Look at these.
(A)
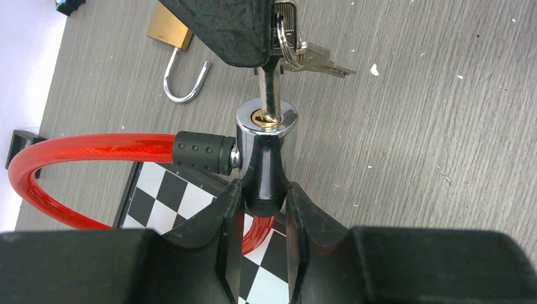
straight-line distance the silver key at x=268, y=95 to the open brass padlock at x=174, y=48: 29.6 centimeters.
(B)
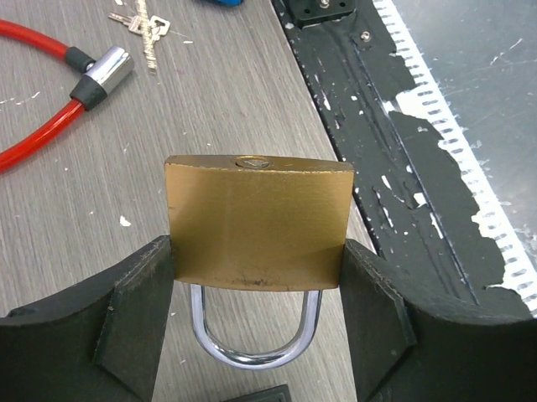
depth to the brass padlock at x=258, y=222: 12.8 centimeters.
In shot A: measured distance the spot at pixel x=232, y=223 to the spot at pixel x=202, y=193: 19.1 centimeters.
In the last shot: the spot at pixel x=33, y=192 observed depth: 28.6 centimeters.
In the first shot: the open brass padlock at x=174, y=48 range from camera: 34.1 centimeters.
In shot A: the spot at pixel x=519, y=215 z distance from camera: 18.5 centimeters.
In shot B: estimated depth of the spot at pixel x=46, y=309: 7.5 centimeters.
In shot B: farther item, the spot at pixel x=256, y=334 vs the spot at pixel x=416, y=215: The spot at pixel x=416, y=215.
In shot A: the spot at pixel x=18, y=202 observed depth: 47.4 centimeters.
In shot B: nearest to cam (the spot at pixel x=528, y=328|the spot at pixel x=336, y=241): The spot at pixel x=528, y=328.
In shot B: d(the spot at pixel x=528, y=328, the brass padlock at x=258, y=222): 9.1 centimeters.
